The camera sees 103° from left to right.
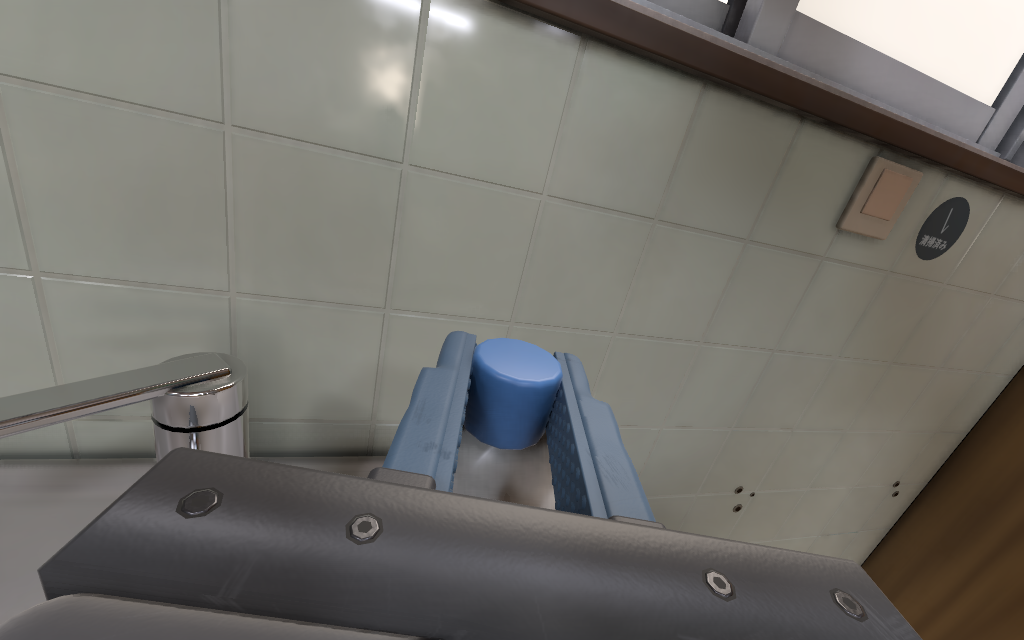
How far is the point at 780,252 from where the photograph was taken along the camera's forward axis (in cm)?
40.1

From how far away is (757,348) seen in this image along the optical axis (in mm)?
453

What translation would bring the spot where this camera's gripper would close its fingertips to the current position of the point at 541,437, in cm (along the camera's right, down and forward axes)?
(1.1, 2.4, -1.1)

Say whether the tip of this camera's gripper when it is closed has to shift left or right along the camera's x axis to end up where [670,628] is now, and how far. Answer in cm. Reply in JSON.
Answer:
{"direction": "right", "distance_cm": 2.1}

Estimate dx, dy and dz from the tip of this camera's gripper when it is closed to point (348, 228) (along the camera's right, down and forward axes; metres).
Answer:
(-0.116, -0.082, 0.137)

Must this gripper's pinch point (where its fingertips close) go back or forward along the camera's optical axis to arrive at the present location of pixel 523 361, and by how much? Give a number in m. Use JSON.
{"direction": "back", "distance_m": 0.023}

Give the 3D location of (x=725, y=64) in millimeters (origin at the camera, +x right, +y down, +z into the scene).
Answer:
(156, -187, 296)

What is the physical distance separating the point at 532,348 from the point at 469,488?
4.9cm

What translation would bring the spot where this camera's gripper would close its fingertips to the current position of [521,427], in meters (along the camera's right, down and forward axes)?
(0.004, 0.016, -0.028)

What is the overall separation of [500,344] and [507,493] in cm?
4.8

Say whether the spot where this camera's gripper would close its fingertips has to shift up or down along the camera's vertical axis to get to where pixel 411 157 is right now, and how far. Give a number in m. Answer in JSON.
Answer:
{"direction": "up", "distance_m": 0.129}

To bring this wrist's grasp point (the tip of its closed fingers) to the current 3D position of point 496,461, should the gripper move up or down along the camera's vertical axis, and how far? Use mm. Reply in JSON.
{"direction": "down", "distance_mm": 28}

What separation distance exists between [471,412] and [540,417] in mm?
22

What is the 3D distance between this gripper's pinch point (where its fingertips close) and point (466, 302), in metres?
0.191

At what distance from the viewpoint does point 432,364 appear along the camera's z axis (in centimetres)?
35.4

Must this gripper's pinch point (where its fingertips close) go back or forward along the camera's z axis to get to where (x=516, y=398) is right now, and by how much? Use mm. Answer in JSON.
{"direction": "back", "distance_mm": 33}

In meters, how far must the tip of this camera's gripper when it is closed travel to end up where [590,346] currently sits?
0.250

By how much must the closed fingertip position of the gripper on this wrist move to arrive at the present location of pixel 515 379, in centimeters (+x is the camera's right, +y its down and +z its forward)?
(0.2, 0.0, -3.4)

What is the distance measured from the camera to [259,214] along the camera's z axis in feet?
0.889

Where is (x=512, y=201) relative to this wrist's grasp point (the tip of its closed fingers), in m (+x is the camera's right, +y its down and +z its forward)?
(0.001, -0.108, 0.159)
